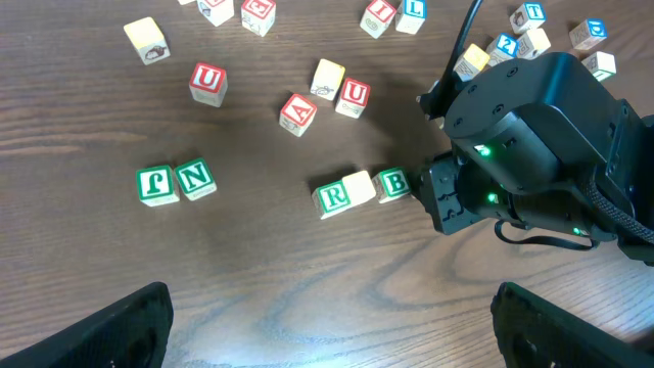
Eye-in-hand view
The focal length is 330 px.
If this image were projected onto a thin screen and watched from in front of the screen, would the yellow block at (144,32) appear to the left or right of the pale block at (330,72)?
left

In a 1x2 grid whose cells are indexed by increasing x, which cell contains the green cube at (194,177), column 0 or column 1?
column 0

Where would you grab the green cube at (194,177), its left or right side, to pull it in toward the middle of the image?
right

